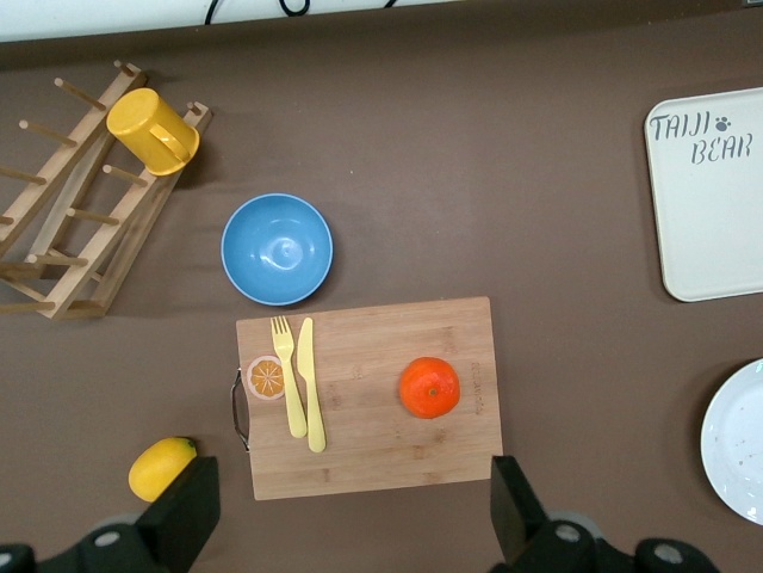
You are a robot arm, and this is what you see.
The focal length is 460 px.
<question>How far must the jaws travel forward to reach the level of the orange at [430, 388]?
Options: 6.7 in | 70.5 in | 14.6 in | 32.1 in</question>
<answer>14.6 in</answer>
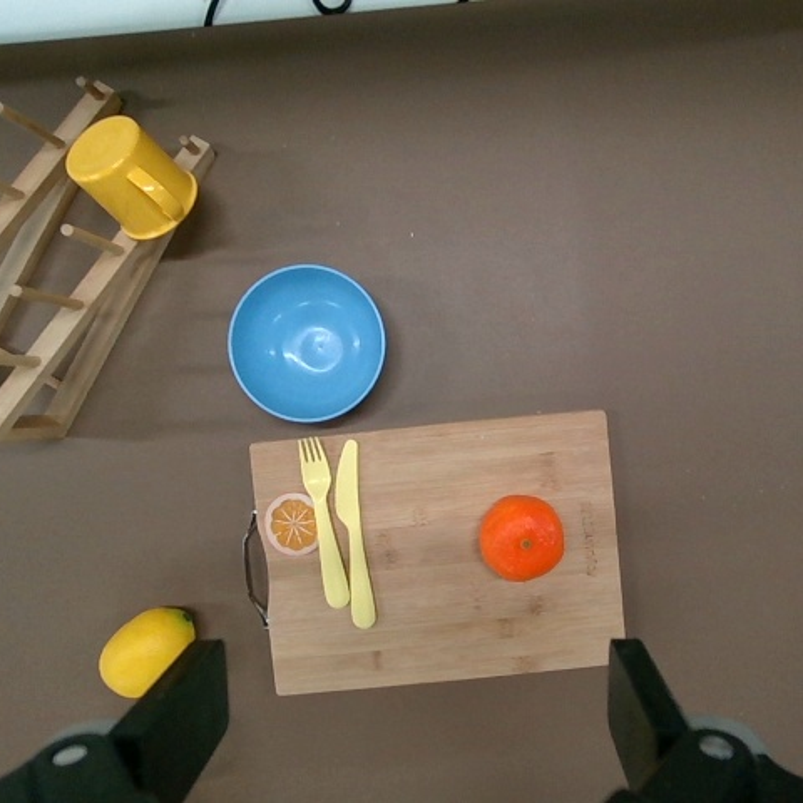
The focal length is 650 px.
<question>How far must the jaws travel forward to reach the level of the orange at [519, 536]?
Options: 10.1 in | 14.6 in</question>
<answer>14.6 in</answer>
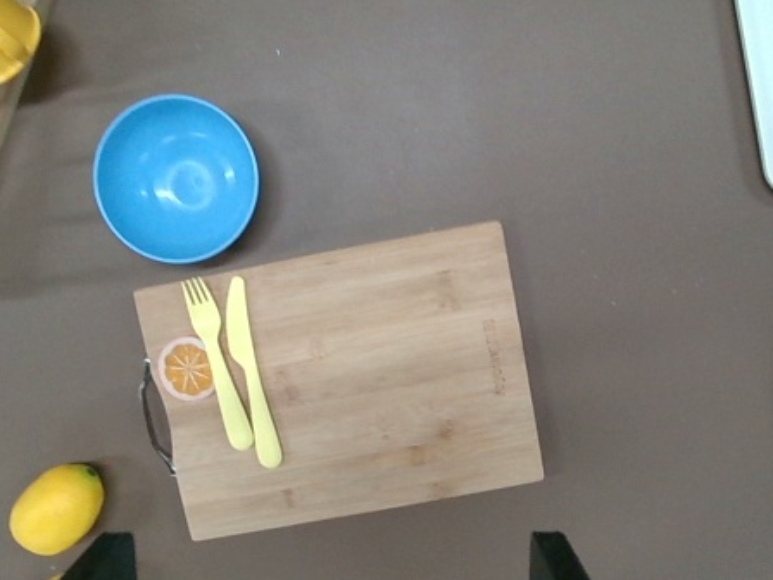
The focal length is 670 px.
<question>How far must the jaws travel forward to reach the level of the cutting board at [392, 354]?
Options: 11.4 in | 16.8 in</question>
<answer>16.8 in</answer>
